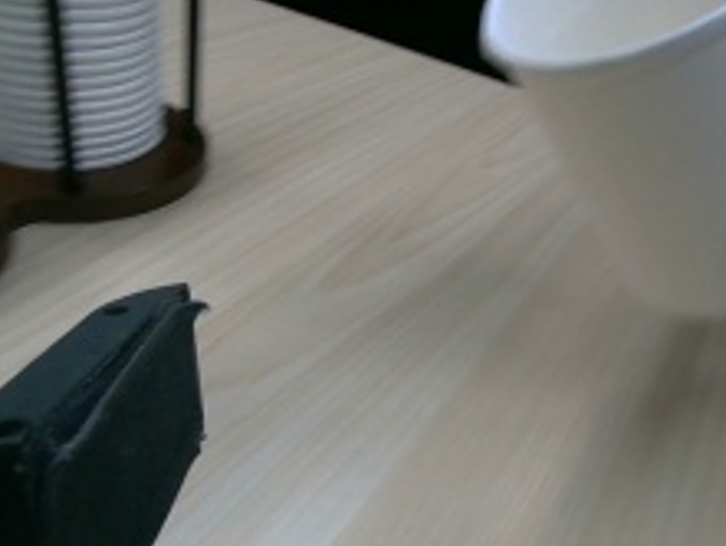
### Quick one: depth of the cup seen at 698,70, in millimeters? Just the number.
126

### closer to camera: the spot at 248,416 or the spot at 192,60?
spot at 248,416

### For this image, determine the depth of the spot at 510,314. [millimeters] Just the number.
277

### farther from camera: the spot at 172,360 or the spot at 119,123?
spot at 119,123

